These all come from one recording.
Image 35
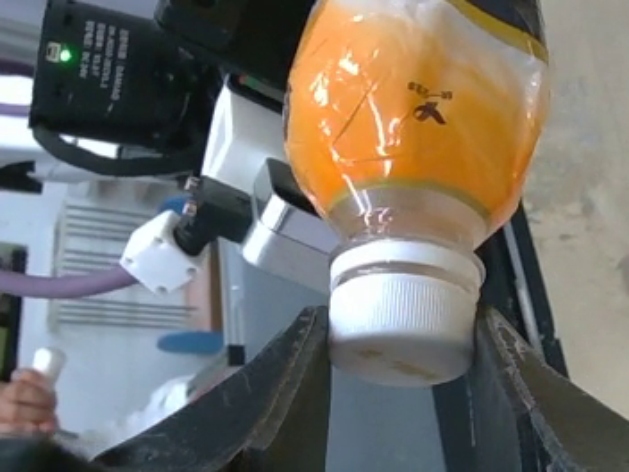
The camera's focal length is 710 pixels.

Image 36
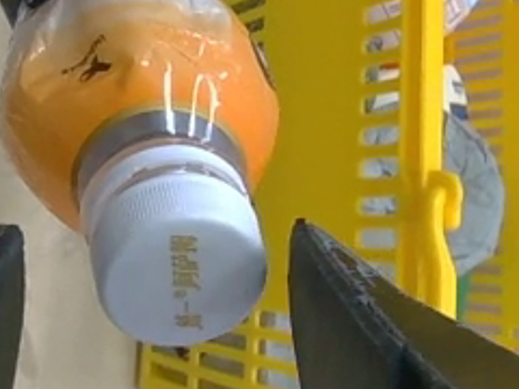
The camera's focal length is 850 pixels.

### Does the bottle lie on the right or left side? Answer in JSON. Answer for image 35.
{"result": "right"}

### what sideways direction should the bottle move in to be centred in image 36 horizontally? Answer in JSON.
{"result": "right"}

